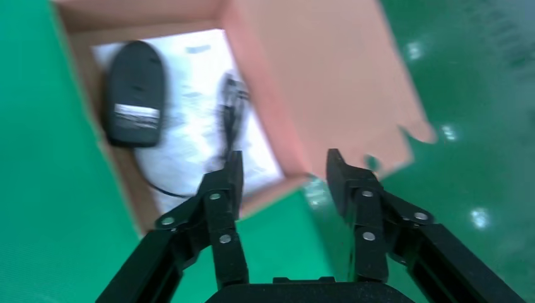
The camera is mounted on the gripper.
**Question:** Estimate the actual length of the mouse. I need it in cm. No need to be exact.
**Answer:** 12 centimetres

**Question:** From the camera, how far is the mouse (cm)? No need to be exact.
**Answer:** 28 centimetres

